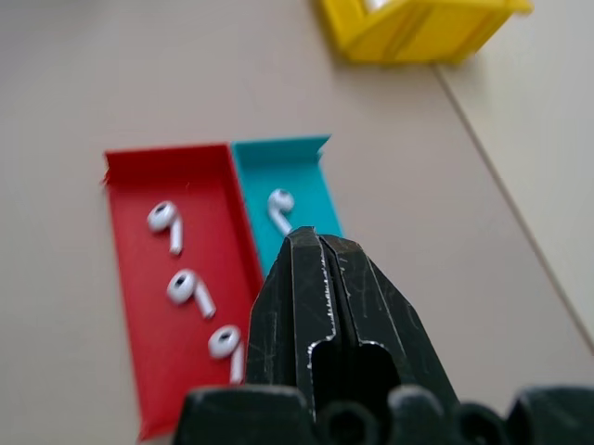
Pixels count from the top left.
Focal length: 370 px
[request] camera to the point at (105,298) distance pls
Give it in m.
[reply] 0.202 metres
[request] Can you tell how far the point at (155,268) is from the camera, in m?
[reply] 0.214 metres
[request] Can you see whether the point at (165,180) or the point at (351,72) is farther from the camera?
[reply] the point at (351,72)
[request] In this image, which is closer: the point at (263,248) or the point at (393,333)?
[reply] the point at (393,333)
